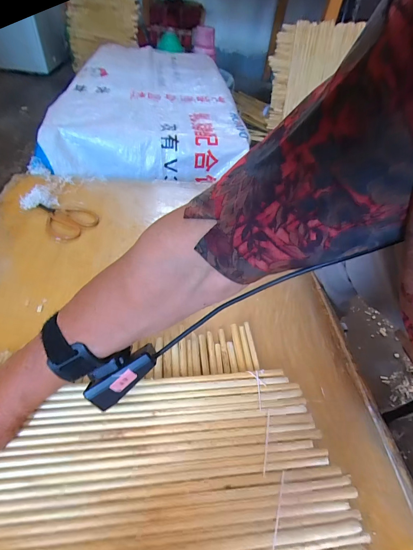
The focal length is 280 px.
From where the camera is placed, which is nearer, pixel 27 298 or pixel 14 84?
pixel 27 298

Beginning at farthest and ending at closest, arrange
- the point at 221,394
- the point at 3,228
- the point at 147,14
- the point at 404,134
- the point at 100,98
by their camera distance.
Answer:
1. the point at 147,14
2. the point at 100,98
3. the point at 3,228
4. the point at 221,394
5. the point at 404,134

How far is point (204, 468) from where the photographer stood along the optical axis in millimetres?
253

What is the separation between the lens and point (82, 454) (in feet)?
0.823

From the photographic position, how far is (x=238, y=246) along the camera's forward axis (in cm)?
17.5

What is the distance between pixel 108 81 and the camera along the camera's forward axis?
30.56 inches

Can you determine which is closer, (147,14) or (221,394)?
(221,394)

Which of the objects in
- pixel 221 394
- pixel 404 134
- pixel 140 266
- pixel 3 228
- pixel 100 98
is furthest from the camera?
pixel 100 98

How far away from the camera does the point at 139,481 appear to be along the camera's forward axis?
0.243 m

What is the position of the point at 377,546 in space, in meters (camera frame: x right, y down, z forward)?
(0.152, 0.242, 0.249)

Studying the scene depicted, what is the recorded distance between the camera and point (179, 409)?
0.284 metres

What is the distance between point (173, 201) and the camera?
1.793 feet

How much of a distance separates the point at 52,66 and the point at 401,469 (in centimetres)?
207.0

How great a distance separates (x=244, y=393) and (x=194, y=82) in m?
0.897

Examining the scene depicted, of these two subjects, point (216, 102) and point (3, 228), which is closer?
point (3, 228)

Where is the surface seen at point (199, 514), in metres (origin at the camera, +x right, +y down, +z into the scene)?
(-0.006, 0.199, 0.232)

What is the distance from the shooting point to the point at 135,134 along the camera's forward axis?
612 millimetres

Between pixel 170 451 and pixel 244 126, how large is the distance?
68.7 centimetres

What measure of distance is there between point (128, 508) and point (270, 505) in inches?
4.69

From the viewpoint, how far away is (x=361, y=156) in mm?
134

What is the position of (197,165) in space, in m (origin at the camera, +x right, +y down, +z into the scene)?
(-0.021, -0.251, 0.640)

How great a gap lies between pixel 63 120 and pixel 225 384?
598 millimetres

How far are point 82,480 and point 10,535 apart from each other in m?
0.055
